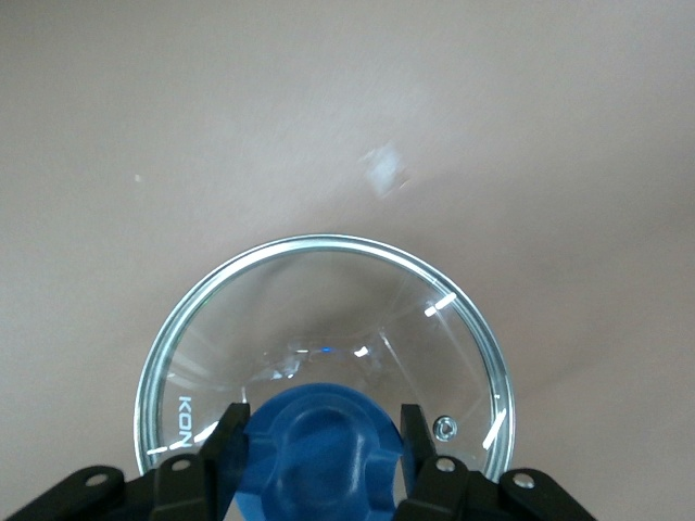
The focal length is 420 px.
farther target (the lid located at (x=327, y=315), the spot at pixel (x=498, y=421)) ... the lid located at (x=327, y=315)
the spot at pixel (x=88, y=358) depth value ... 11.7 inches
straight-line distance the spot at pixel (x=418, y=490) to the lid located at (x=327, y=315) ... 6.8 inches
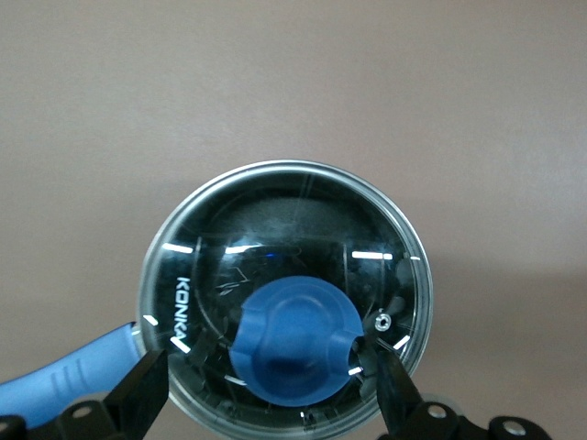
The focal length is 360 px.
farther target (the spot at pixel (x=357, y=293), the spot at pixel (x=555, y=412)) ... the spot at pixel (x=555, y=412)
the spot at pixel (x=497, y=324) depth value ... 12.0 inches
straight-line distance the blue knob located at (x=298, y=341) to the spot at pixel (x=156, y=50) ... 9.1 inches
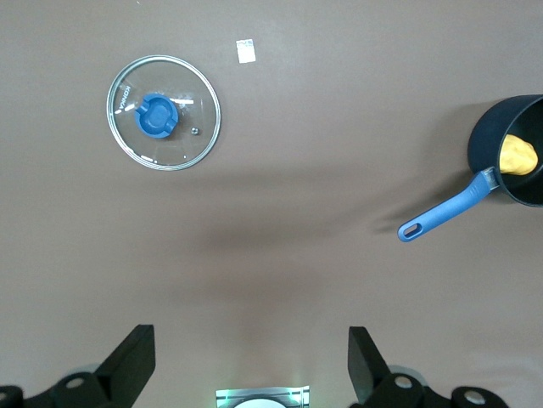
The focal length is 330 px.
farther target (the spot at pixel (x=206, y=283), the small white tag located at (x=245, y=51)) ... the spot at pixel (x=206, y=283)
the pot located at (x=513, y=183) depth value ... 20.9 inches
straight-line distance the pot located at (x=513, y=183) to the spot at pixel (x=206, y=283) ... 21.7 inches
